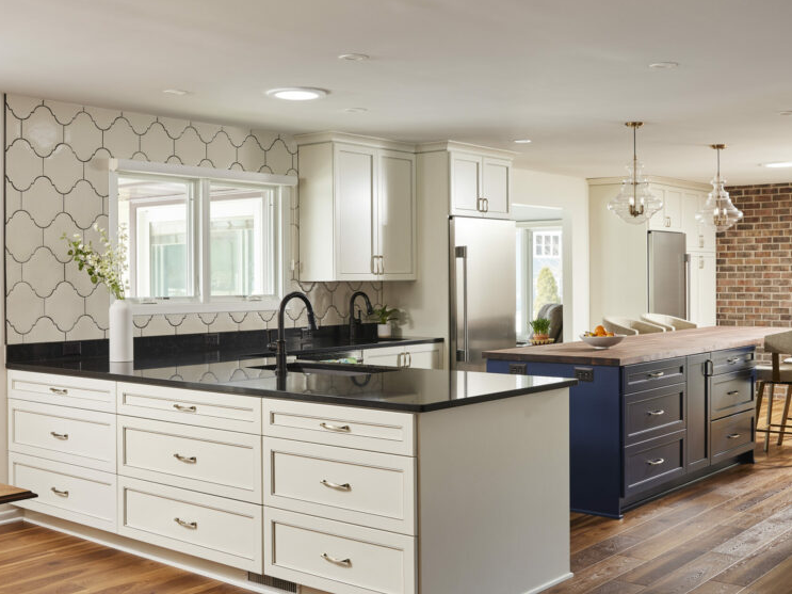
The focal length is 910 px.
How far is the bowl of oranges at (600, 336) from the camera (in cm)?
515.6
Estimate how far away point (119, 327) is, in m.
4.578
